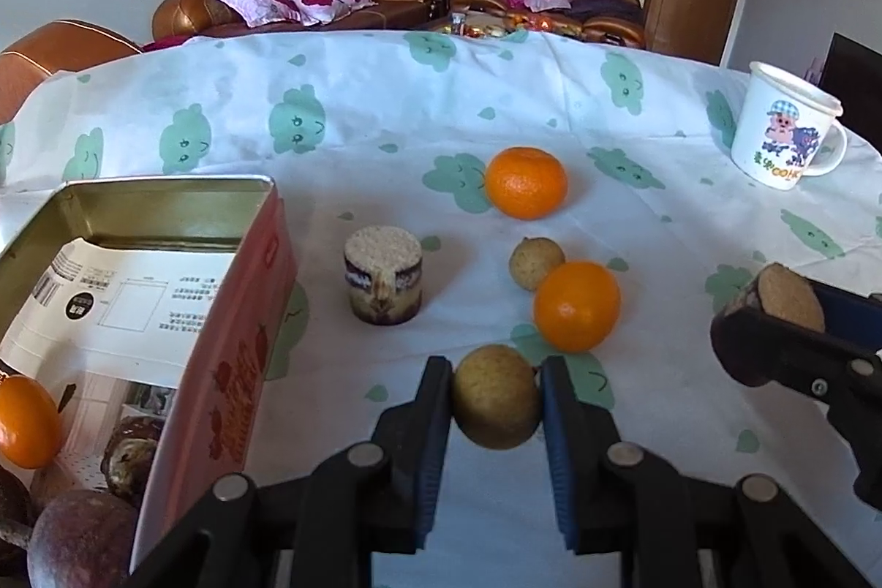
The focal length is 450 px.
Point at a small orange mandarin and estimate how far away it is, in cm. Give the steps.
Position in the image: (526, 184)
Endpoints: (484, 183), (567, 183)
Span in pixels = 567 - 484 = 83 px
Real span ≈ 4.6 cm
Distance from the camera = focal length · real span / span in pixels = 450 · 4.6 / 83 = 24.9 cm
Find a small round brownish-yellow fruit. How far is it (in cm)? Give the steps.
Position in the image: (494, 389)
Endpoints: (496, 344), (496, 449)
Span in pixels = 449 - 344 = 105 px
Real span ≈ 2.6 cm
Distance from the camera = focal length · real span / span in pixels = 450 · 2.6 / 105 = 11.1 cm
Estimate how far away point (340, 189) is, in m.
0.254
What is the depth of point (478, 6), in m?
3.020
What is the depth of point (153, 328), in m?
0.155
